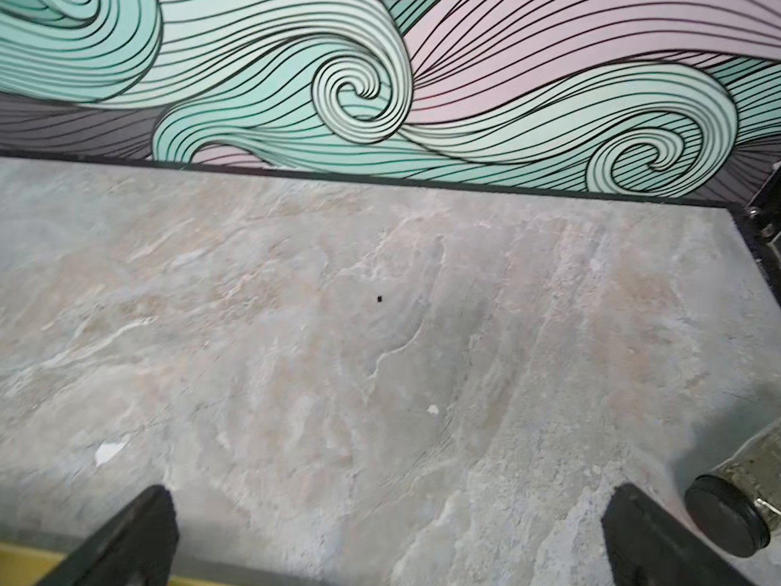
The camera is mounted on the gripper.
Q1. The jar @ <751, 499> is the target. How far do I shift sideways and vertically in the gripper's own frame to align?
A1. Right by 22.3 cm / down by 15.1 cm.

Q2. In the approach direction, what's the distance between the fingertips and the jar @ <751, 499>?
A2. About 10.9 cm.

